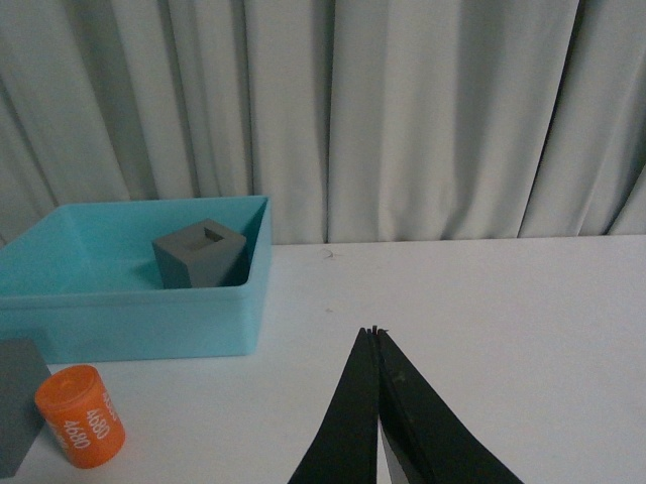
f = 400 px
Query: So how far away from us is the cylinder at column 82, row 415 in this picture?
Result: Roughly 0.323 meters.
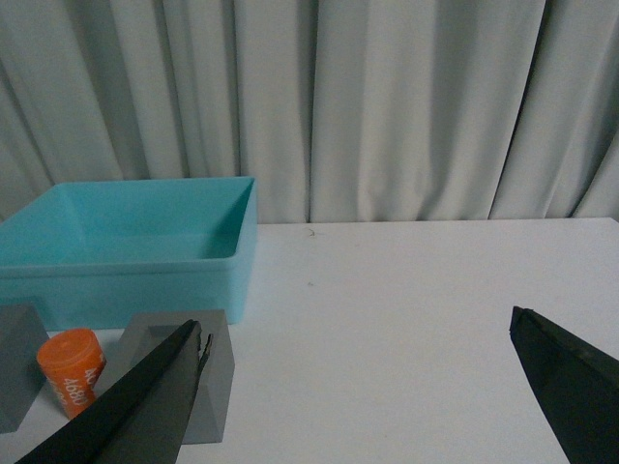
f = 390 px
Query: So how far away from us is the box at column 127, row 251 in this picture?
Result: Roughly 0.619 meters.
